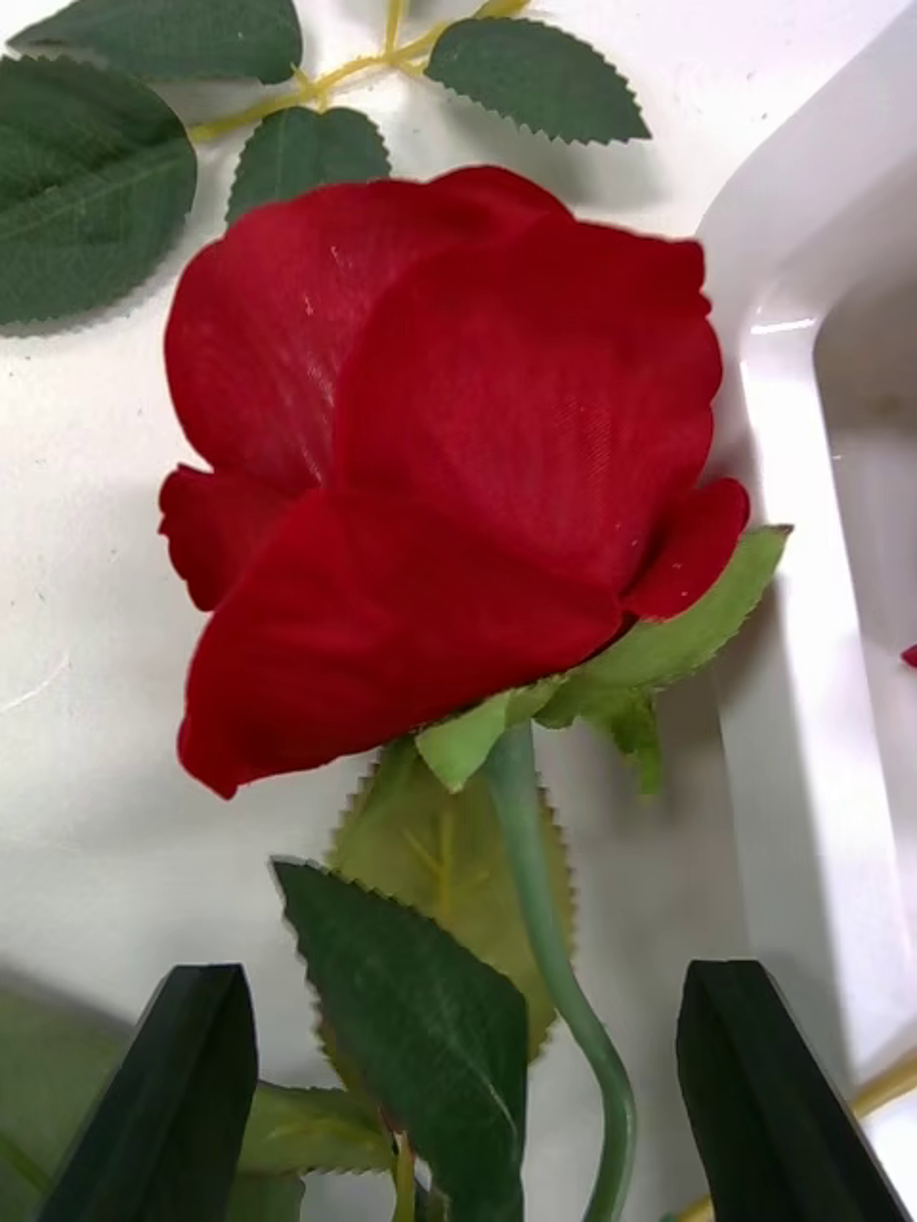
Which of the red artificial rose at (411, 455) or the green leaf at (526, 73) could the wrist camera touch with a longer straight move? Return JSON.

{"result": "the green leaf"}

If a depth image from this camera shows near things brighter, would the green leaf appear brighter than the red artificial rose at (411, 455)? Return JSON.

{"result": "no"}

